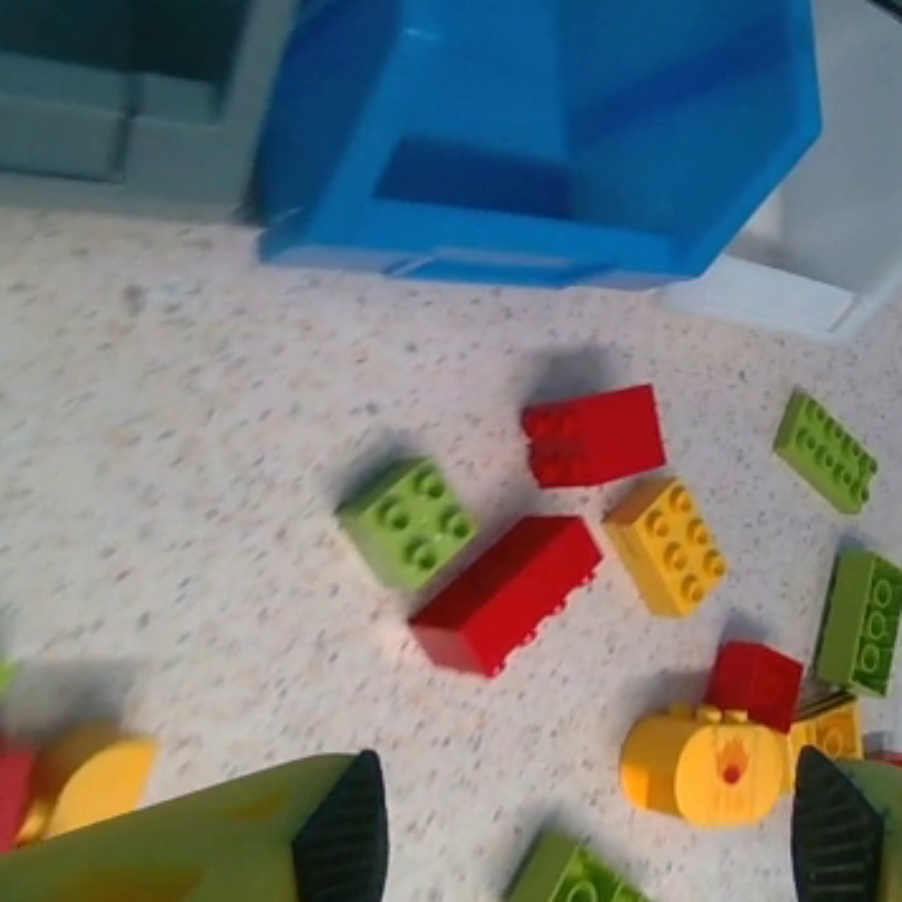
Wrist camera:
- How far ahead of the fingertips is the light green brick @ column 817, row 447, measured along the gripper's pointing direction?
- 13.6 inches.
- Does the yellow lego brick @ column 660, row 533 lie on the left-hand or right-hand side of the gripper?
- Right.
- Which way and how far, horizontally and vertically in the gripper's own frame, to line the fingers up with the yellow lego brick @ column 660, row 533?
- Right: 1.0 inches, then down: 5.2 inches.
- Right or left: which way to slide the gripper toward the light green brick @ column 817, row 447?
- Right.
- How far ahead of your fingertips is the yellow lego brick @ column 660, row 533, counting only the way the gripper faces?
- 10.2 inches.
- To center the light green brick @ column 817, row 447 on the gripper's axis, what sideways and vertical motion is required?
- Right: 4.1 inches, then down: 5.4 inches.
